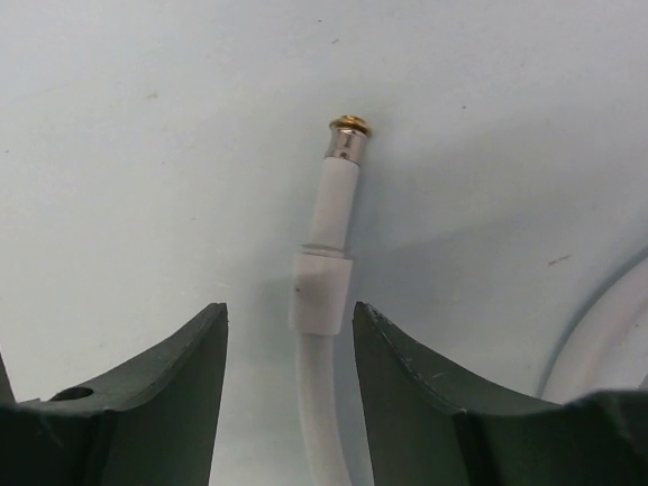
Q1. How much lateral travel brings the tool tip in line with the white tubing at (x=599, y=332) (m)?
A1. Right 0.124 meters

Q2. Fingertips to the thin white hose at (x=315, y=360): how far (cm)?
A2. 3.2 centimeters

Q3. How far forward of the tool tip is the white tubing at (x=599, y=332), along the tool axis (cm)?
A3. 0.7 centimeters

